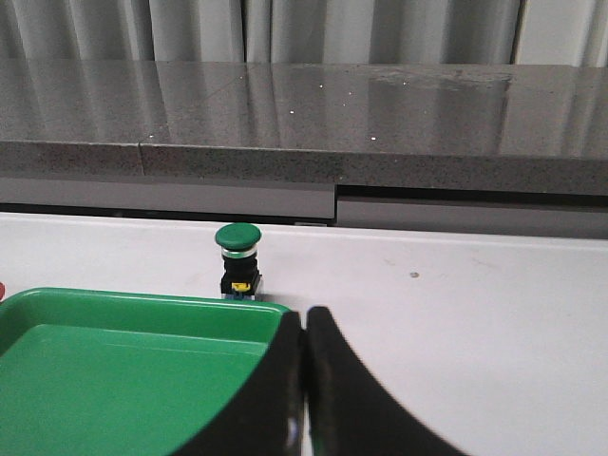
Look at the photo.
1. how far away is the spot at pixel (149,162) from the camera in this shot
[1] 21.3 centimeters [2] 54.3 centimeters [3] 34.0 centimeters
[2]
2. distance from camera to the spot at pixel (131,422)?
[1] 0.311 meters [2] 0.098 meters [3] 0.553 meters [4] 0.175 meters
[1]
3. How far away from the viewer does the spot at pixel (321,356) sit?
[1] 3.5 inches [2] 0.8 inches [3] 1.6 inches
[1]
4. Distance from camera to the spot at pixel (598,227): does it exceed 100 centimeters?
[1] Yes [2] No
[2]
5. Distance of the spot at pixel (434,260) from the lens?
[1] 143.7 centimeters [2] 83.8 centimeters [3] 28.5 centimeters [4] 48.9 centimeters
[4]
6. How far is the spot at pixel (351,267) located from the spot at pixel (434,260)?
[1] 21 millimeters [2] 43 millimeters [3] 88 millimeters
[3]
